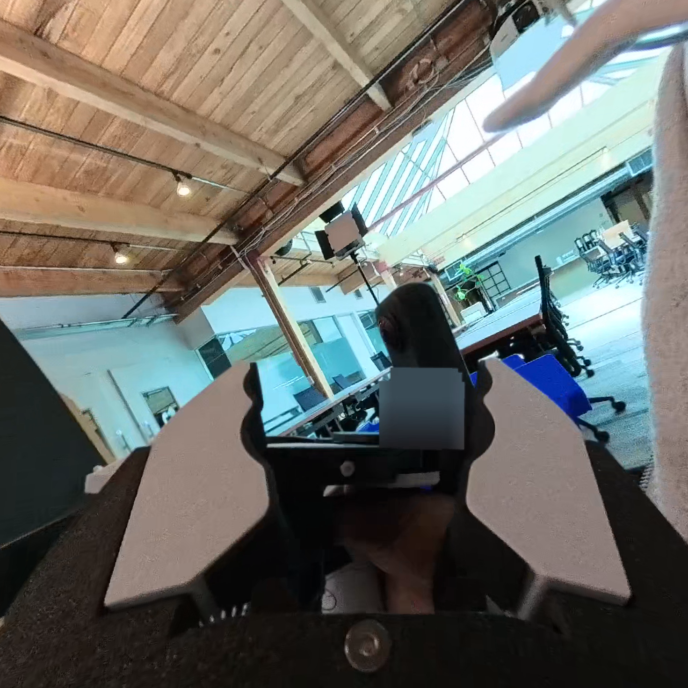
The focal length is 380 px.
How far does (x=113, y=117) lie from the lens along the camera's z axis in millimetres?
3206

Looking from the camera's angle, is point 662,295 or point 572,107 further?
point 572,107

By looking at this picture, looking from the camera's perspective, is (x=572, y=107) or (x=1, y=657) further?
(x=572, y=107)

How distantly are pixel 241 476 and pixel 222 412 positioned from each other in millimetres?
25

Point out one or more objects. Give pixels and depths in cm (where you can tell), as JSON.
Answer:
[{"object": "plank ceiling", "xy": [144, 43], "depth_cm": 282.0}, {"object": "blue bin", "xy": [546, 382]}]

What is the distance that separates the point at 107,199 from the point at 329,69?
2.41 m

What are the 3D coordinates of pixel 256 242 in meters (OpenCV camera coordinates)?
(-1.117, -1.264, 5.220)

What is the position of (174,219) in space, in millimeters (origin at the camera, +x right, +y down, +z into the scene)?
(-1852, -1320, 4500)

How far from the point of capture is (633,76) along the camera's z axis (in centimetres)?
469.2

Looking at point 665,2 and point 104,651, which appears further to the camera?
point 665,2

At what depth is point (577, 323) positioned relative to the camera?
15.155 feet

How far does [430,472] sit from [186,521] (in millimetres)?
113

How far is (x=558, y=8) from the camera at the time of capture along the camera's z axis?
2.27 meters

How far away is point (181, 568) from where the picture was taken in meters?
0.06

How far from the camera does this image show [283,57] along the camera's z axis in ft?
11.21

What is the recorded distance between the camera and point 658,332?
14.4 centimetres

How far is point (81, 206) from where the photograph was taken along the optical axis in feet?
12.01

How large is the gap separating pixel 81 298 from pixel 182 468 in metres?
6.08
